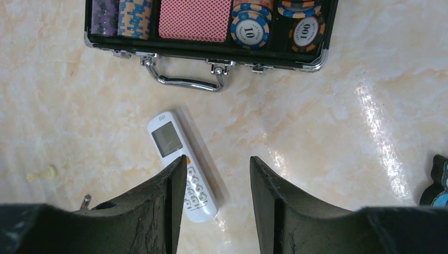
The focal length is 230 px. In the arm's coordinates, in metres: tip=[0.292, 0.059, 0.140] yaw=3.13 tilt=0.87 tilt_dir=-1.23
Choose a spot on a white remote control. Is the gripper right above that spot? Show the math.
White remote control: pixel (167, 134)
Going straight down, the gripper lands at: (261, 139)
Offset right in the image ≈ -0.115 m
Offset up in the image ≈ 0.003 m
Image right, in the arm's axes = (cos(yaw), sin(yaw)) = (cos(3.13), sin(3.13)) = (-1.000, 0.012)
Image up, in the arm's axes = (-sin(yaw), cos(yaw)) = (-0.012, -1.000)
Move = offset right * image right + offset up * image up = -0.115 * (-1.000, 0.012) + 0.003 * (-0.012, -1.000) = (0.115, -0.004) m
Target = tip + move = (0.292, 0.059) + (0.115, -0.004) = (0.407, 0.055) m
Length of the move = sqrt(0.115^2 + (-0.004)^2) = 0.115 m
Lined up (within 0.02 m)? 0.115 >= 0.02, so no
